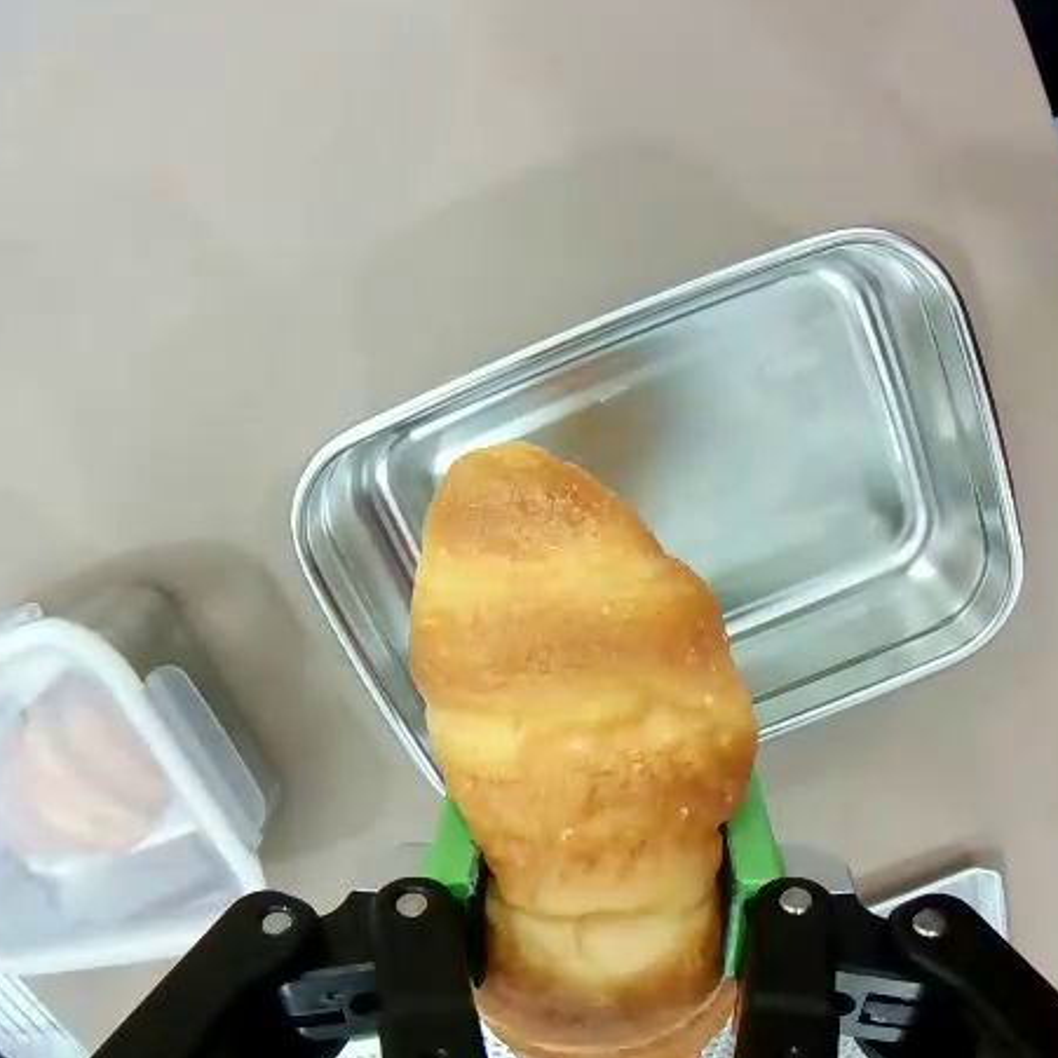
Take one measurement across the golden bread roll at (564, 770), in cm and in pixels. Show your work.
True size: about 4.3 cm
Edges: (452, 793), (755, 732)
Size in the image = sqrt((755 - 452)^2 + (793 - 732)^2) = 309 px
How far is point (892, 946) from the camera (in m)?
0.094
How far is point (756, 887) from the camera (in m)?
0.107
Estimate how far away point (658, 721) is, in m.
0.109
